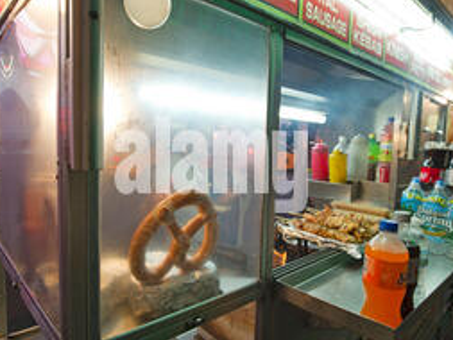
In reality, the pretzel is 13.1cm wide.
The real-world length of the pretzel comes to approximately 19.3cm.
Measured along its longest side, the orange soda bottle near x=385, y=276 is about 19.2cm.
The pretzel near x=178, y=237 and the glass display case near x=178, y=156 are 19.3cm apart.
The physical width of the orange soda bottle near x=385, y=276 comes out to 7.6cm.
The Euclidean distance from the food tray near x=319, y=240 to the orange soda bottle near x=385, y=276 measures 33.7cm.
